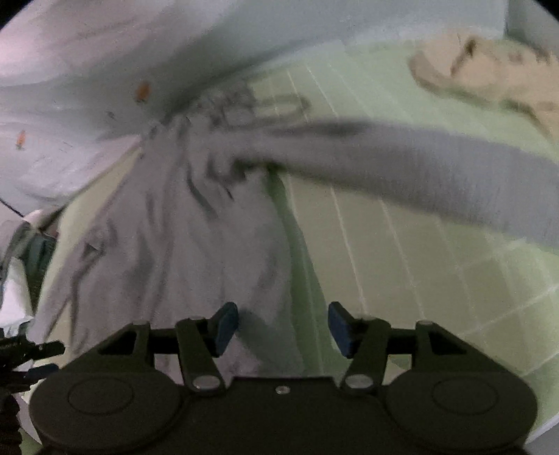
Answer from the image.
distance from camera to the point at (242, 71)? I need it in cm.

45.8 centimeters

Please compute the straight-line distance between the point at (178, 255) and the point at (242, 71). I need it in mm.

426 millimeters

